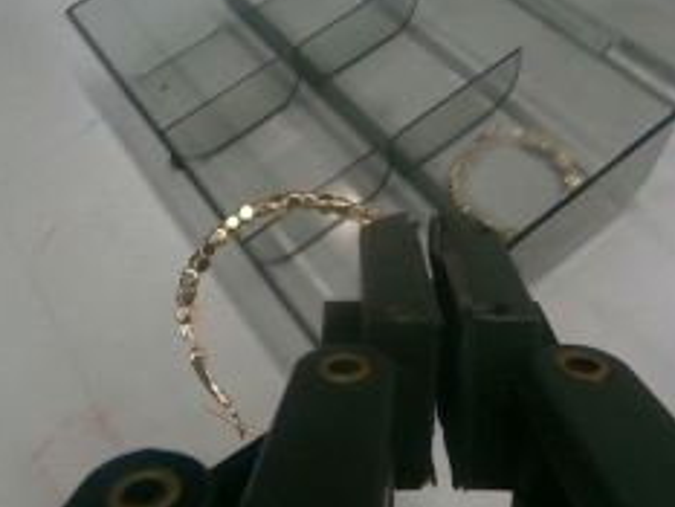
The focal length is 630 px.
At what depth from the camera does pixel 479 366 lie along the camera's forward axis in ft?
0.24

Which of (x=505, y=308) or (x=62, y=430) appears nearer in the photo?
(x=505, y=308)

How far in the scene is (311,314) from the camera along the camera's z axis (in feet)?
0.69

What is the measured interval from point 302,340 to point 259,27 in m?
0.13

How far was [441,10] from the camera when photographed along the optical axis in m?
0.25

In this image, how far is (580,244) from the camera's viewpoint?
0.668 ft

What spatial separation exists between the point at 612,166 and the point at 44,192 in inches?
8.29

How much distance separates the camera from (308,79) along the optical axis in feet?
0.80

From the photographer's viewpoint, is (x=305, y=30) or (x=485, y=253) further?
(x=305, y=30)

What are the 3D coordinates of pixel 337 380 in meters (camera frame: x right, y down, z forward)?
(0.000, 0.014, 0.069)

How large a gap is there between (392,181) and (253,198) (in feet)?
0.17

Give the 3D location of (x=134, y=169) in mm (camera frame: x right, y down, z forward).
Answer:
(-80, -34, 253)

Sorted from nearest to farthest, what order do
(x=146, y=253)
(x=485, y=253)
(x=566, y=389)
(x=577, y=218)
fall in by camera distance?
(x=566, y=389) < (x=485, y=253) < (x=577, y=218) < (x=146, y=253)

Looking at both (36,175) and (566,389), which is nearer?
(566,389)

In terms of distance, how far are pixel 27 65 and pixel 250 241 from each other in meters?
0.15

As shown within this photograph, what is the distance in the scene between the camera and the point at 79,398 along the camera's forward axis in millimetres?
212

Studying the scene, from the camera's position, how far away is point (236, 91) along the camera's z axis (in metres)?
0.23

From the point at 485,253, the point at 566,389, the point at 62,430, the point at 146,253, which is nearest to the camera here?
the point at 566,389

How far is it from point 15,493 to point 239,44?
0.19m

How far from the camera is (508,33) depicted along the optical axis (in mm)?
220

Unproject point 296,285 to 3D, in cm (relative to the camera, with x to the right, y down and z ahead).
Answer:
(-1.3, 1.1, 21.6)

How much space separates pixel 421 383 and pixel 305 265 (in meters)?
0.14

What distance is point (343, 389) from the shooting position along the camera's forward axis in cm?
6.7
